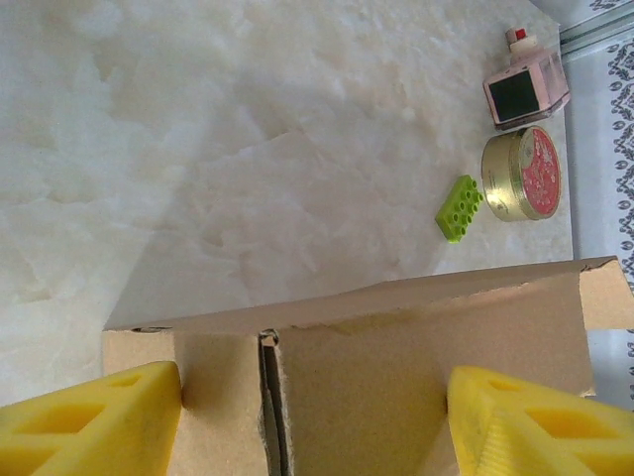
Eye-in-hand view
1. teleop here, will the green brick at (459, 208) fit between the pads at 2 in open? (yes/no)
Yes
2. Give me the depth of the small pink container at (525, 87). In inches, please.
Approx. 15.2 in
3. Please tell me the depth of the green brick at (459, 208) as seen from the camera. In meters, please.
Approx. 0.352 m
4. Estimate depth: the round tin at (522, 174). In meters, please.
Approx. 0.378 m
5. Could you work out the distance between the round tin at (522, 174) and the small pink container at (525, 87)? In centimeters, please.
Approx. 8.9 cm
